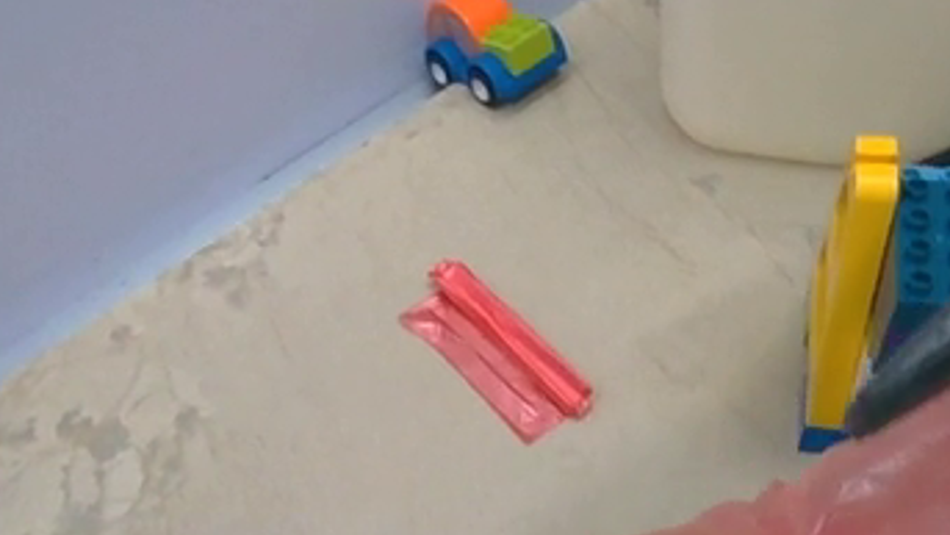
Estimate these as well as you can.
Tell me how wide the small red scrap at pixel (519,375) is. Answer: The width across the small red scrap at pixel (519,375) works out to 4.3 cm.
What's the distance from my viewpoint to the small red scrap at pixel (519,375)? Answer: From the lens, the small red scrap at pixel (519,375) is about 57.6 cm away.
